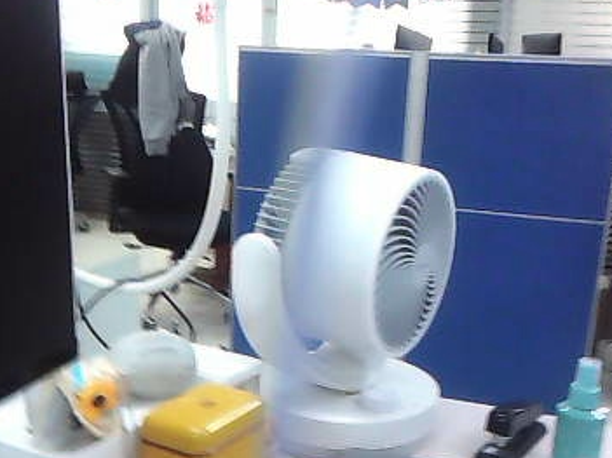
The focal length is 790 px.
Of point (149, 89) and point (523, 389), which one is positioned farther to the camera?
point (149, 89)

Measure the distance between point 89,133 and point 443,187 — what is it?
11.095 feet

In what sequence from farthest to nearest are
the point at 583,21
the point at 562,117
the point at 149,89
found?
the point at 583,21 > the point at 149,89 > the point at 562,117

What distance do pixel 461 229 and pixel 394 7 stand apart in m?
1.950

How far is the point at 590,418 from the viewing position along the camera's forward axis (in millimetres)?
727

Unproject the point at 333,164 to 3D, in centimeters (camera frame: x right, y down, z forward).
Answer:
(2.7, -6.2, 76.7)

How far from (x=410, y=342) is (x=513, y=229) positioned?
4.741 feet

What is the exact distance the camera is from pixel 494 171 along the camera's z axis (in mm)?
2174

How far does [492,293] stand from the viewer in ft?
7.204

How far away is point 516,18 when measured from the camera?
143.24 inches

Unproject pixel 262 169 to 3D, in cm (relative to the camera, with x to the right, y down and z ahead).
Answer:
(-13.2, -17.9, 242.5)

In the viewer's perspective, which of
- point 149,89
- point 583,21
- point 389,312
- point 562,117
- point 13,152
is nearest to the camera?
point 13,152

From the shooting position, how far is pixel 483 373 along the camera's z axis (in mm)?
2233

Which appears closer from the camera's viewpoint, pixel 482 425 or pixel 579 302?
pixel 482 425

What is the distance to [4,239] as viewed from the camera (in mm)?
450

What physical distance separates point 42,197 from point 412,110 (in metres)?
1.825

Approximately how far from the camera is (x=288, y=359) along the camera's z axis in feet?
2.535

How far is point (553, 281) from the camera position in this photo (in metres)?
2.157

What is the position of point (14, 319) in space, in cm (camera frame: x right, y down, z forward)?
(-16.9, 5.3, 46.4)

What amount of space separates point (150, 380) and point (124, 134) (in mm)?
2323

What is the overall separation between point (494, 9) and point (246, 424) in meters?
3.433

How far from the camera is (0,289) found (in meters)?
0.450

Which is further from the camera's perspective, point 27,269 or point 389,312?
point 389,312
